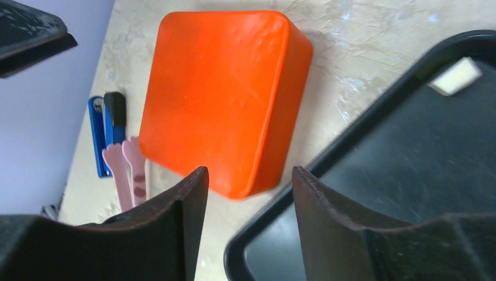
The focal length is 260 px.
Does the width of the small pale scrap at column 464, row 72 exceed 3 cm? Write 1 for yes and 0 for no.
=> 0
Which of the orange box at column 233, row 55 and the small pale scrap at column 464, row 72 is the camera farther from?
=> The orange box, I'd say.
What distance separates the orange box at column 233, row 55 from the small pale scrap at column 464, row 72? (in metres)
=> 0.194 m
